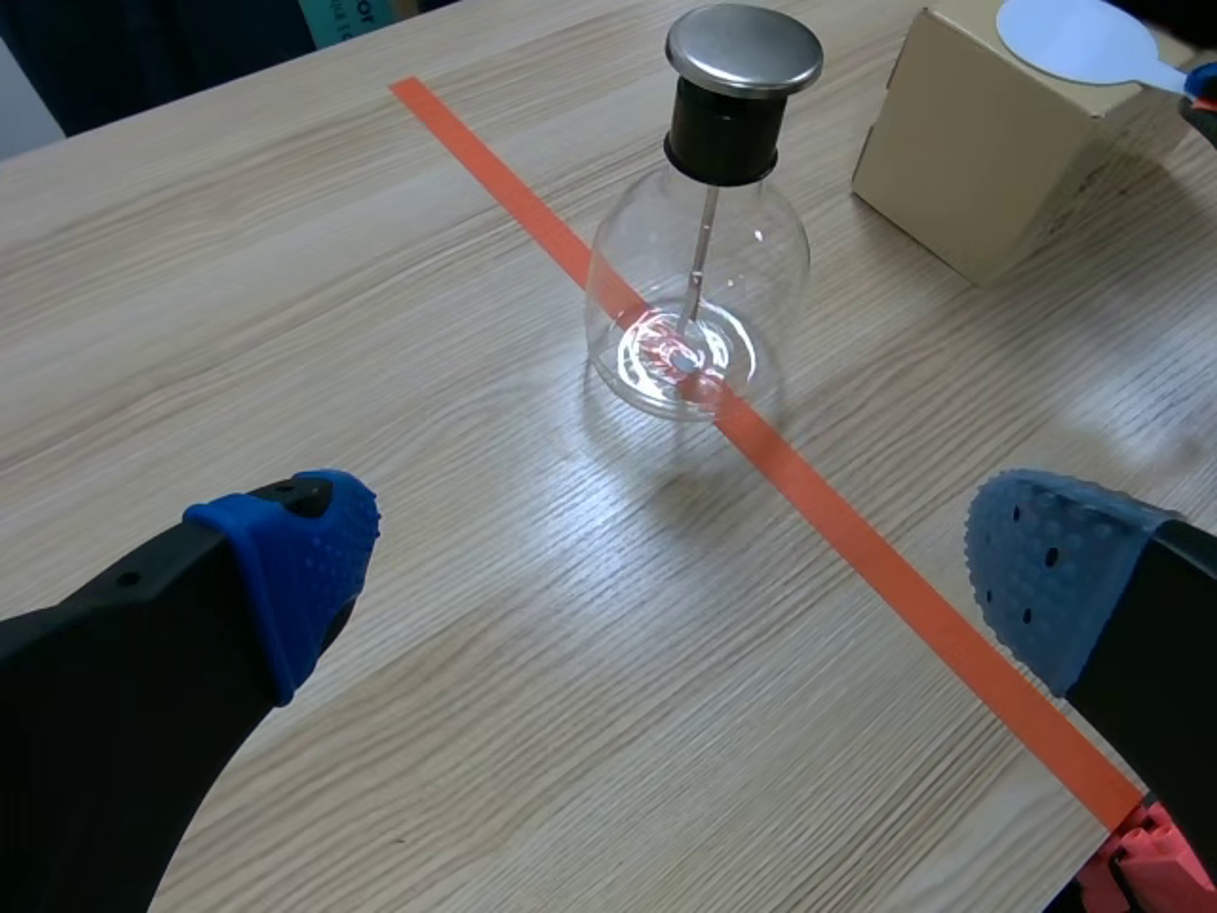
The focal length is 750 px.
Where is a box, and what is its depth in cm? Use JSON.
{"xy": [991, 153], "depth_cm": 34.7}
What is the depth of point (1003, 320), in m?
0.38
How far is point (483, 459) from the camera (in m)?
0.33
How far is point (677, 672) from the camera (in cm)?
28.5
